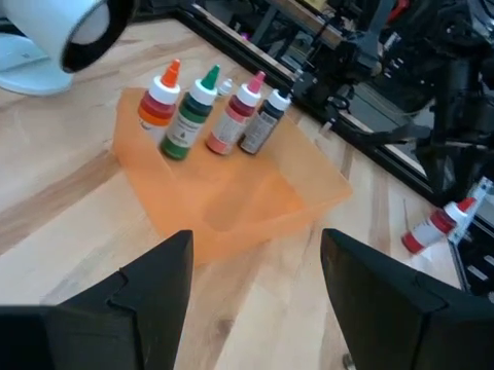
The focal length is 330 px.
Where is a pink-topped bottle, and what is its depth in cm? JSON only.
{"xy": [225, 134], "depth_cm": 42.9}
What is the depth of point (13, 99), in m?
0.345
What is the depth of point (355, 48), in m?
0.648
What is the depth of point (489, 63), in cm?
47.3
